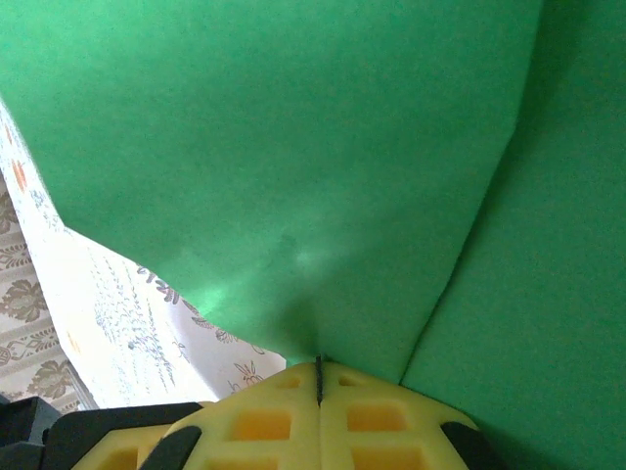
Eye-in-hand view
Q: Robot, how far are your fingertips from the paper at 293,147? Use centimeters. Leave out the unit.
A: 5.9
